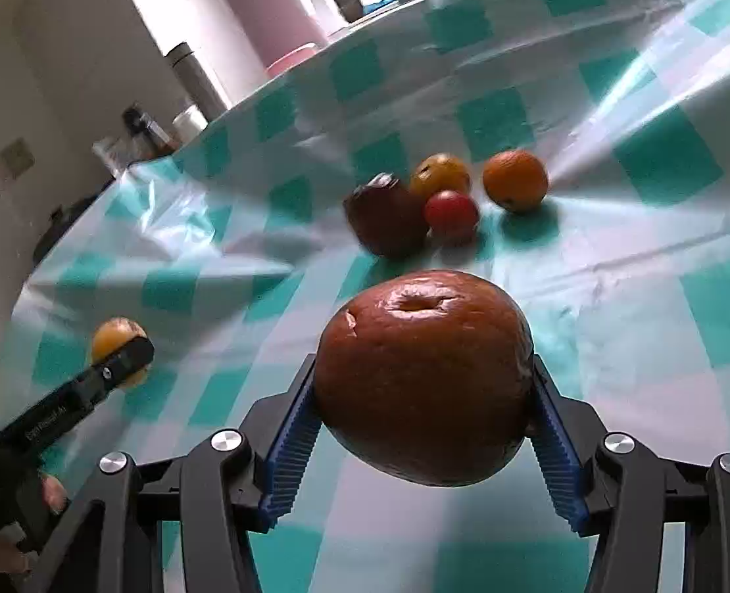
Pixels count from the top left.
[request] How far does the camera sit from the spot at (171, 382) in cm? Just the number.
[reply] 35.4
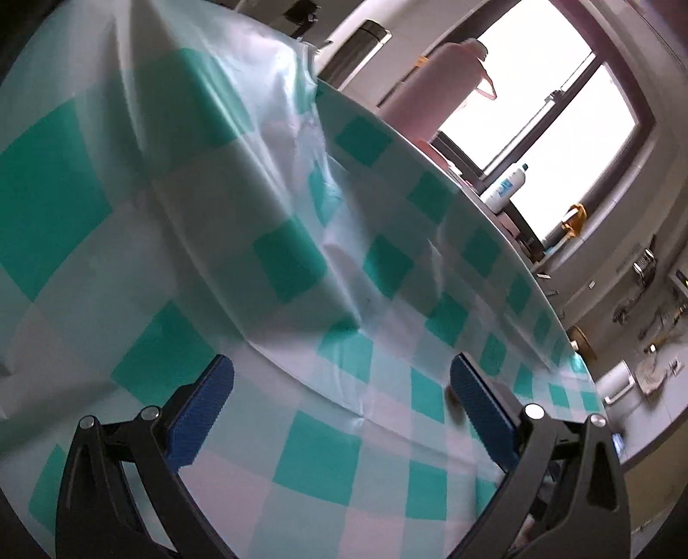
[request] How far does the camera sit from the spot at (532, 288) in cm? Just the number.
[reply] 37.7
